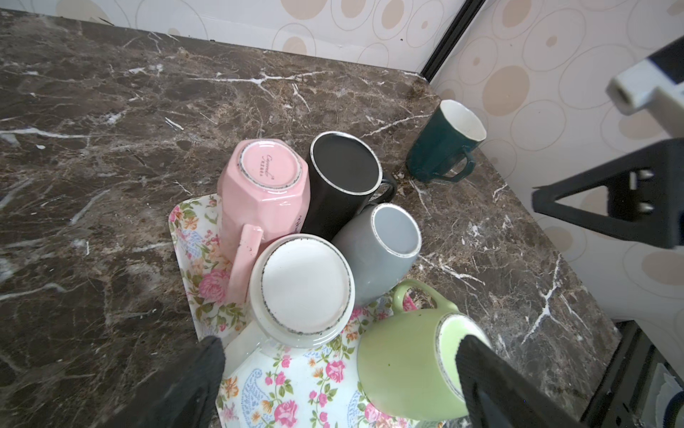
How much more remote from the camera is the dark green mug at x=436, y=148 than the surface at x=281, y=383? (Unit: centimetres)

16.0 centimetres

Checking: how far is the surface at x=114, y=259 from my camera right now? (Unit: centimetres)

21.5 centimetres

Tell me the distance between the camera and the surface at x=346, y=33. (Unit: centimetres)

54.7 centimetres

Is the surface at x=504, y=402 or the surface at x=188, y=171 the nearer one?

the surface at x=504, y=402

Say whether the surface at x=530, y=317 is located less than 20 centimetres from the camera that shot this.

nope

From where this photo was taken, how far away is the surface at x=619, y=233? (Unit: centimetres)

17.5 centimetres

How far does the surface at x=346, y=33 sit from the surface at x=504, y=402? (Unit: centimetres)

64.9 centimetres

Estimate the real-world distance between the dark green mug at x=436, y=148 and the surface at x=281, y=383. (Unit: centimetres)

35.0 centimetres

